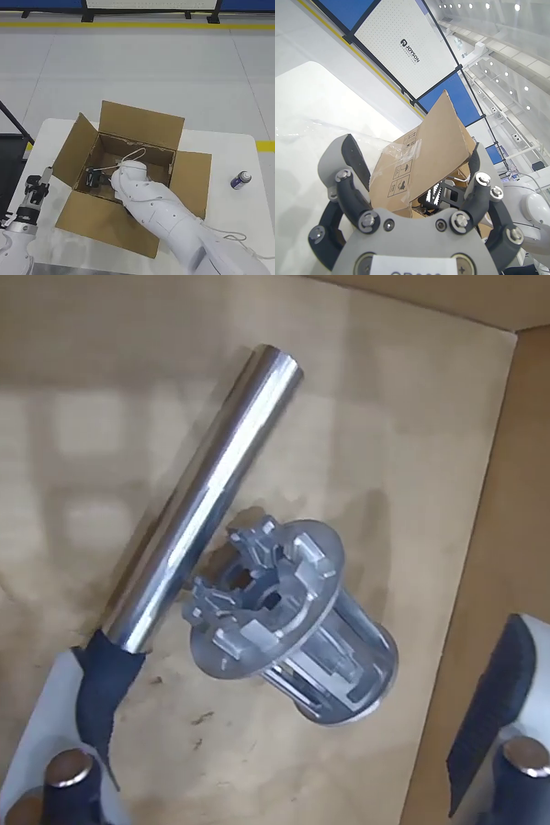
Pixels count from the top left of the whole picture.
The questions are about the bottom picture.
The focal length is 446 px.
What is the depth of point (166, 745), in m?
0.184
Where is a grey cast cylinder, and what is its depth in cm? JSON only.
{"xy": [295, 624], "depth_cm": 13.1}
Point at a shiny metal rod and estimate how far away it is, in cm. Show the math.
Location: (202, 501)
Edge pixels: (116, 644), (283, 351)
Apparent size = sqrt((283 - 116)**2 + (644 - 351)**2) = 337 px
Actual size ~ 10.6 cm
Depth = focal length * actual size / apparent size = 446 * 10.6 / 337 = 14.0 cm
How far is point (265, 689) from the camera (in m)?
0.192
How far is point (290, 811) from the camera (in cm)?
22.8
